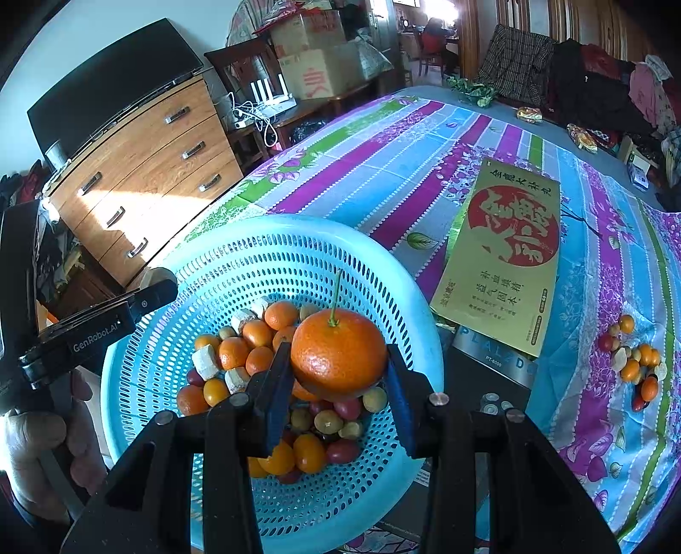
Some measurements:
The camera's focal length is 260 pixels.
| farther from lens, the point at column 341, row 179 or the point at column 377, row 72 | The point at column 377, row 72 |
| the point at column 144, row 442 camera distance | 4.7cm |
| measured distance the point at column 495, row 119 to the point at column 144, row 442 | 105.4cm |
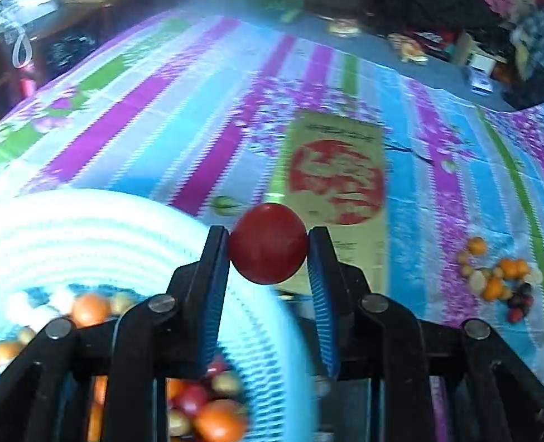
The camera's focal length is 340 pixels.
| farther from lens, the point at column 199, row 395 or the point at column 437, row 225 | The point at column 437, row 225 |
| the point at column 500, row 234 camera distance | 55.0cm |
| measured distance the point at column 376, row 21 to the point at column 154, row 149 | 152.0cm |
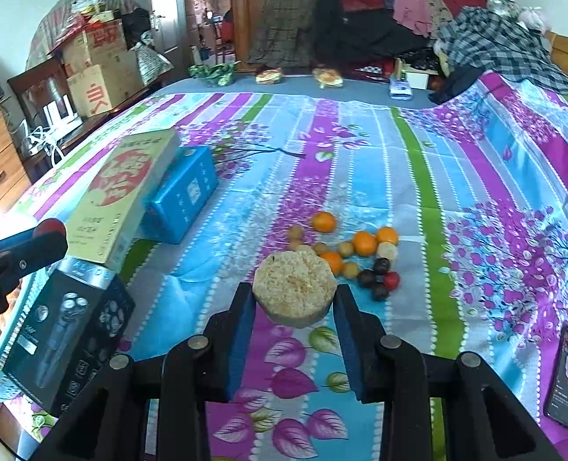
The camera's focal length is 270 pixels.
| farther from lens, the point at column 392, row 263 or the point at column 217, row 320 | The point at column 392, row 263 |
| the point at column 247, row 386 camera distance | 25.3cm |
| measured distance the point at column 217, row 320 to the point at column 179, row 229 | 33.3cm |
